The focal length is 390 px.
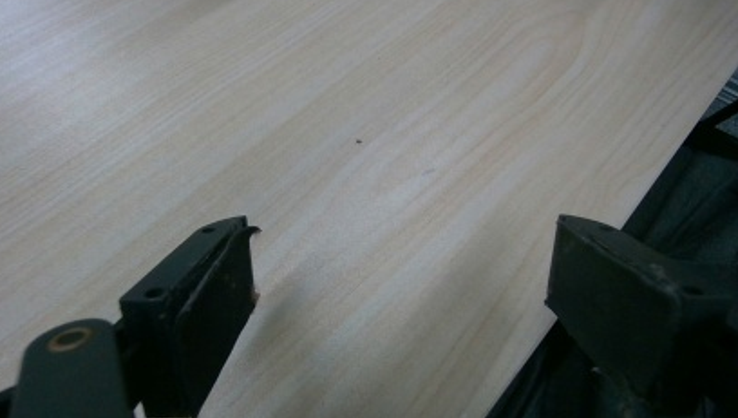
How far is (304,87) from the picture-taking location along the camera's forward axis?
0.500 feet

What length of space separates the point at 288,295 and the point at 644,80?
159 mm

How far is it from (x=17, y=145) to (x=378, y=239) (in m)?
0.135

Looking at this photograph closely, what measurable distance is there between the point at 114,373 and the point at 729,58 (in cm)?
22.6

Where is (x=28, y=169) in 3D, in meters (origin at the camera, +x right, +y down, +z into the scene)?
(-0.119, -0.014, 0.137)

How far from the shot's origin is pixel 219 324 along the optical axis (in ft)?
0.253

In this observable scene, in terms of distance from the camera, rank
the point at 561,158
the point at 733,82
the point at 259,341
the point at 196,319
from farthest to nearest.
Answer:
1. the point at 733,82
2. the point at 561,158
3. the point at 259,341
4. the point at 196,319

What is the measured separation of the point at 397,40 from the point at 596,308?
0.129m

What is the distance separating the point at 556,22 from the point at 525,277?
11.6cm

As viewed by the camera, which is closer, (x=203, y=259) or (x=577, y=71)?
(x=203, y=259)

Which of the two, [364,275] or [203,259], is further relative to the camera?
[364,275]

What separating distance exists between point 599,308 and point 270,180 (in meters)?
0.103

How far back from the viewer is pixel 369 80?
0.506 feet

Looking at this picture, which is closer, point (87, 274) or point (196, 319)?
point (196, 319)

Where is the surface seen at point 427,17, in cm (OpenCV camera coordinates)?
(2.5, -8.3, 16.9)

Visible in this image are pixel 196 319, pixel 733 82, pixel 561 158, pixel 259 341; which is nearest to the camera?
pixel 196 319

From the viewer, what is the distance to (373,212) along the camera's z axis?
0.430ft

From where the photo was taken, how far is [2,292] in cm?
11.9

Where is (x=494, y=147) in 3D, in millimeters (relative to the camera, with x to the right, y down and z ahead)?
(45, -22, 142)

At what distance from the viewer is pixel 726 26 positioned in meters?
0.167

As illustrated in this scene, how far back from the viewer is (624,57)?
0.524 feet

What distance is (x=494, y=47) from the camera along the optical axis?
16.2 centimetres

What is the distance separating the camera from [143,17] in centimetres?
16.8
